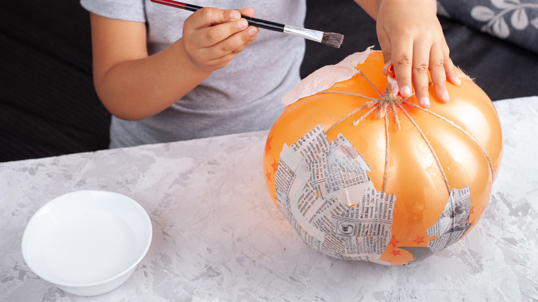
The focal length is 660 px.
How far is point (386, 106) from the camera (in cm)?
63.6
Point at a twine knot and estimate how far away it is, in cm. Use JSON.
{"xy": [385, 101], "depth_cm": 63.8}
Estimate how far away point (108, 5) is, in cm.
83.9
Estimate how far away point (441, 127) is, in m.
0.626
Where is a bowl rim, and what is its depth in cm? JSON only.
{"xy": [110, 278], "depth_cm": 63.7}
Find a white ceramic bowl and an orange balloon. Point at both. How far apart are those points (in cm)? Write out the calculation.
White ceramic bowl: at (87, 241), depth ≈ 68.4 cm
Orange balloon: at (383, 167), depth ≈ 61.2 cm
Gap across the image ≈ 30.5 cm
Depth gap = 68.4 − 61.2 = 7.2 cm
Distance = √(gap across the image² + depth gap²) = √(30.5² + 7.2²) = 31.3 cm
